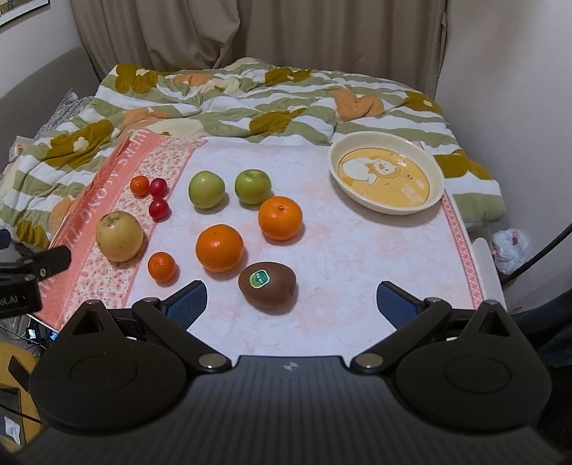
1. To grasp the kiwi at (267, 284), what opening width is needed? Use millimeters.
61 mm.
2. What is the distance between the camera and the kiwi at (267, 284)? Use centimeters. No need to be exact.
27 cm.
